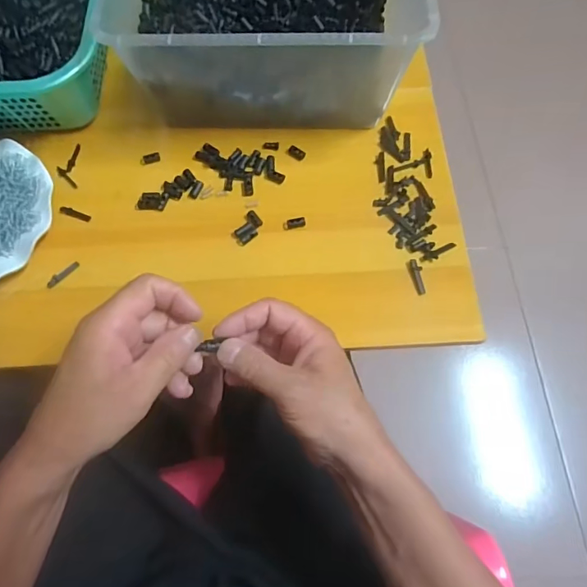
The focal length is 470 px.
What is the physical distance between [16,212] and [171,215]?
159 mm

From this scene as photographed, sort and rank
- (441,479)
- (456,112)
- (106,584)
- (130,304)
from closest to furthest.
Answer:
(130,304), (106,584), (456,112), (441,479)

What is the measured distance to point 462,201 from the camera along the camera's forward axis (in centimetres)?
111.7

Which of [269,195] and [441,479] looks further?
[441,479]

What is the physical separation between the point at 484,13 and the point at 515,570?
1552 mm

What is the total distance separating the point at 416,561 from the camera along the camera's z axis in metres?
0.321

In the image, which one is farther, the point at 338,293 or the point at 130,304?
the point at 338,293

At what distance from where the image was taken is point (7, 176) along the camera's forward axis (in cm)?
48.1

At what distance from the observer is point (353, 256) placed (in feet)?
1.537

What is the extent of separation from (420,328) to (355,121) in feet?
0.767

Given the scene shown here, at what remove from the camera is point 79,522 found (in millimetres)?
451

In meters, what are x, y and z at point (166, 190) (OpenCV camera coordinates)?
(-0.136, -0.111, 0.490)

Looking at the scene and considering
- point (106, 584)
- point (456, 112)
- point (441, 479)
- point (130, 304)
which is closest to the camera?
point (130, 304)

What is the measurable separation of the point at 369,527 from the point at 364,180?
32.5cm

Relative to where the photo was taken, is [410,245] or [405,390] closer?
[410,245]

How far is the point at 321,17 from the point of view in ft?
1.753

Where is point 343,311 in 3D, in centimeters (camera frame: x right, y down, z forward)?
(4.9, 1.6, 46.6)

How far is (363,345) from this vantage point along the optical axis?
46.3 centimetres

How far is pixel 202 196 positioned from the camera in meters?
0.492

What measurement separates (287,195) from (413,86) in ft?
0.667

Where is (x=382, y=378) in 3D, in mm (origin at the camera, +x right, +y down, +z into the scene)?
(339, 319, 1824)

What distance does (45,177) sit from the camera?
1.574 feet

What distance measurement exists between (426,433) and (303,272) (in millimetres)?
1504
